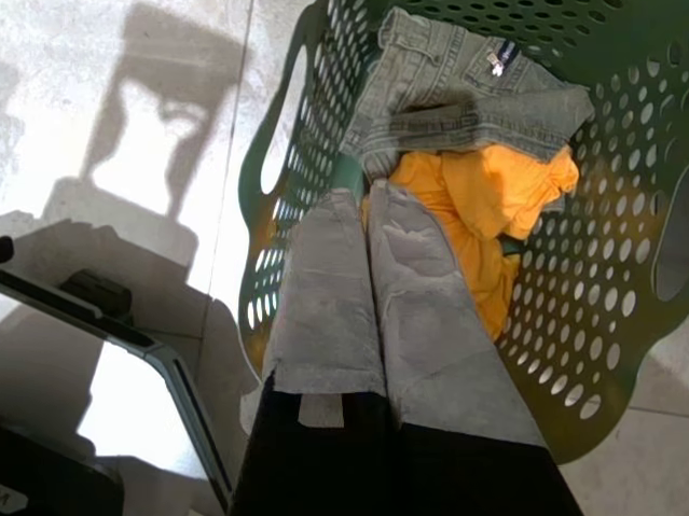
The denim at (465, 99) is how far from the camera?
About 0.682 m
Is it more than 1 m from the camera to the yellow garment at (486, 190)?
No
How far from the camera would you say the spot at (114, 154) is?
About 0.792 m
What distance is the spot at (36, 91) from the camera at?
About 0.788 m
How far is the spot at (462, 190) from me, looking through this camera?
About 0.679 m
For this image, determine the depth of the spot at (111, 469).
About 0.592 m
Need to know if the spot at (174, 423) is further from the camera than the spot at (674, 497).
No
